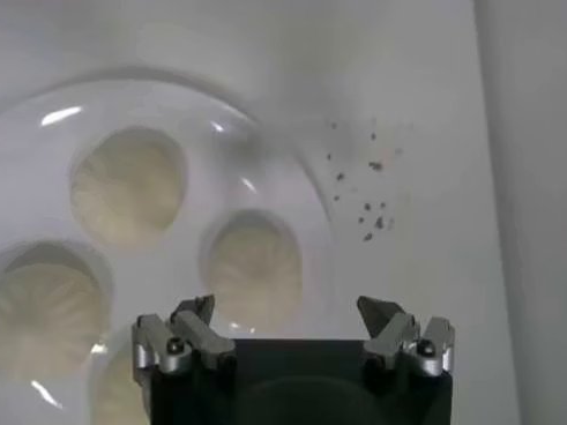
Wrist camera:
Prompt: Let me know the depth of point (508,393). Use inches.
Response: About 15.9 in.

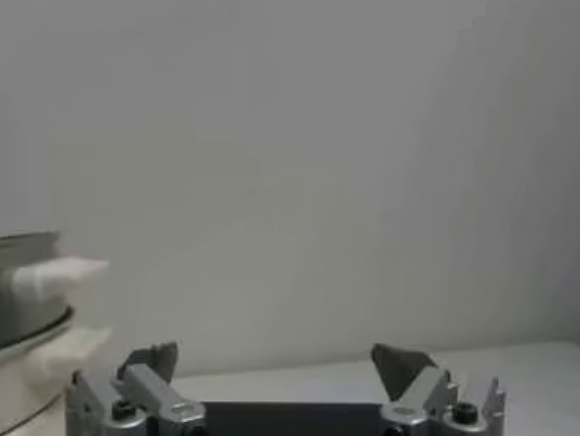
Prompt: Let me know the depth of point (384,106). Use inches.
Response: About 25.1 in.

